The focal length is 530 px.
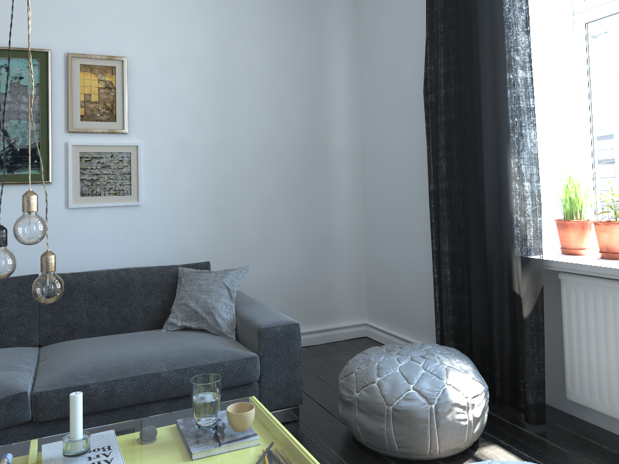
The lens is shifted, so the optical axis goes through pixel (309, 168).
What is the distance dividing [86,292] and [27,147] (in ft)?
3.21

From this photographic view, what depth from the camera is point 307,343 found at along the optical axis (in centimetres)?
387

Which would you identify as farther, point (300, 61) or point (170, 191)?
point (300, 61)

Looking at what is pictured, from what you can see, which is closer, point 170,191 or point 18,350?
point 18,350

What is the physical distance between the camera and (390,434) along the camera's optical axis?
7.10ft

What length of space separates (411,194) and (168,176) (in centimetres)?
163

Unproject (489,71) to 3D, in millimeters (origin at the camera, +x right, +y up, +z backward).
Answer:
(920, 496, -2722)

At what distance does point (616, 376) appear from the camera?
2.29m

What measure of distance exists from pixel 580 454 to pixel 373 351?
94 centimetres

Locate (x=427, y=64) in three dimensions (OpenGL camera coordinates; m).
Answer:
(0.71, 0.63, -3.21)

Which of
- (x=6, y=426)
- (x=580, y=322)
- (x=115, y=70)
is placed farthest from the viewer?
(x=115, y=70)

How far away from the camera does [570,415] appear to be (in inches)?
102

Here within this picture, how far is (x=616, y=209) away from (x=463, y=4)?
1.35 m

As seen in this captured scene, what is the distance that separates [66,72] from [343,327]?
2607 mm

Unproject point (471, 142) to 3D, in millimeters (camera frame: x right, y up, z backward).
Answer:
(869, 141, -2851)

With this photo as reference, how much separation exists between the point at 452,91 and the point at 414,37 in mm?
713

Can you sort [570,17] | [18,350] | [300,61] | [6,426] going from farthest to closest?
[300,61] > [570,17] > [18,350] > [6,426]

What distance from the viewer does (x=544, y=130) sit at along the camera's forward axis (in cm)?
287

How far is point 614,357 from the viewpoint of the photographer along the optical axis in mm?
2295

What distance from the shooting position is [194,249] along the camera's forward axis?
358 cm

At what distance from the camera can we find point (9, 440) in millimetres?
2089

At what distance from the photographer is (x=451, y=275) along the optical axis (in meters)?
2.99
